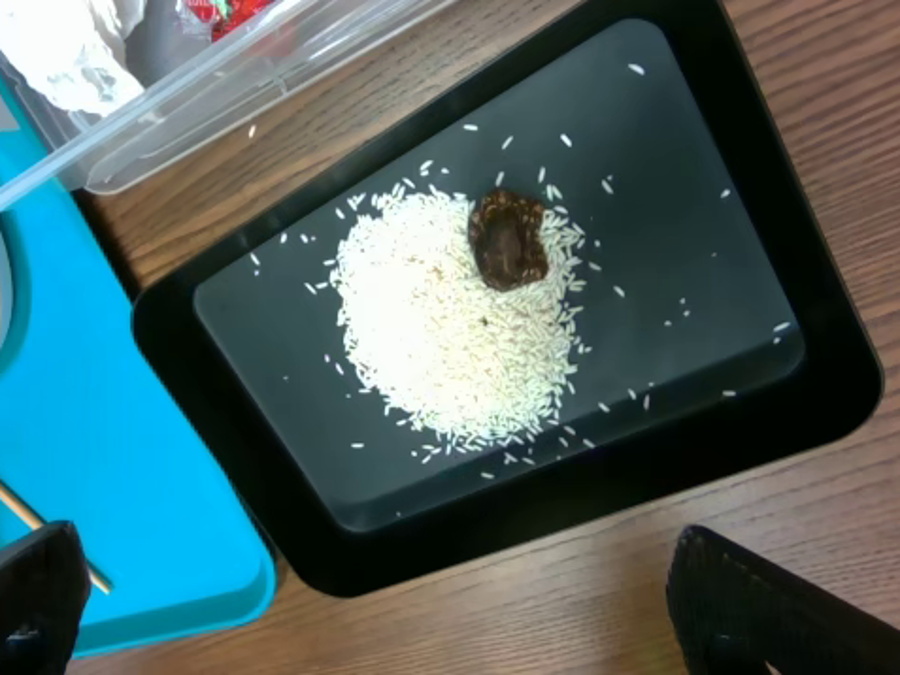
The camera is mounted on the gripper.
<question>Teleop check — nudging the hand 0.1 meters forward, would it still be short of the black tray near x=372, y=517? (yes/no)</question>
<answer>yes</answer>
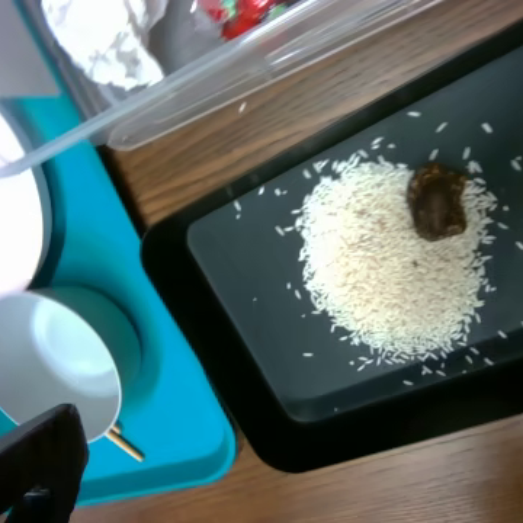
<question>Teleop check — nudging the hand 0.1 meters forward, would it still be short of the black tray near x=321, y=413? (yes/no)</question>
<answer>yes</answer>
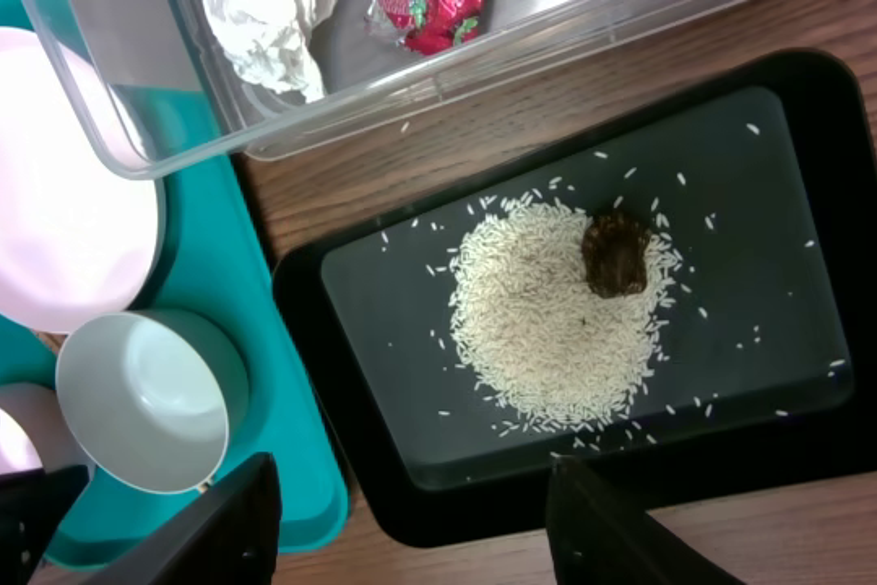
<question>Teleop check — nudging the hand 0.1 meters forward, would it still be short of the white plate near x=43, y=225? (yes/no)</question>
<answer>yes</answer>
